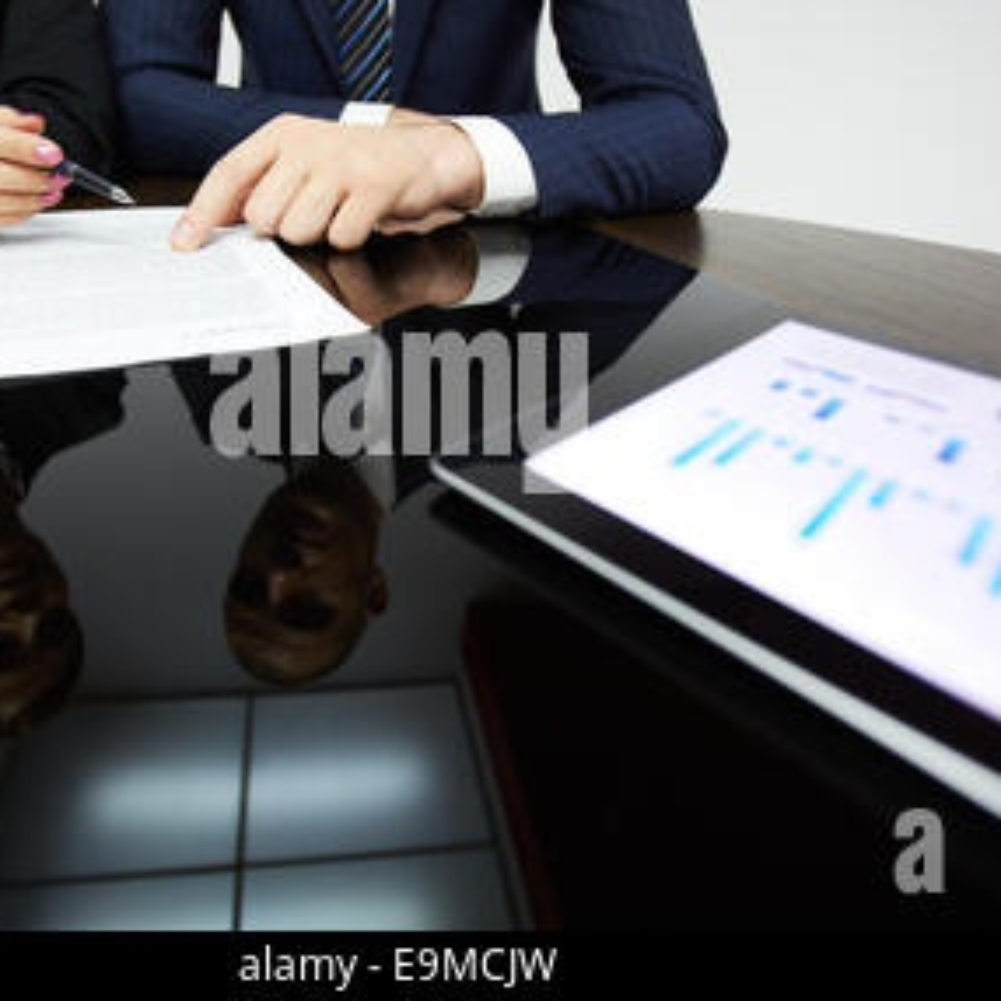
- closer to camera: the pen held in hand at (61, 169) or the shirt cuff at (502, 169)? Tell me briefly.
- The pen held in hand is nearer.
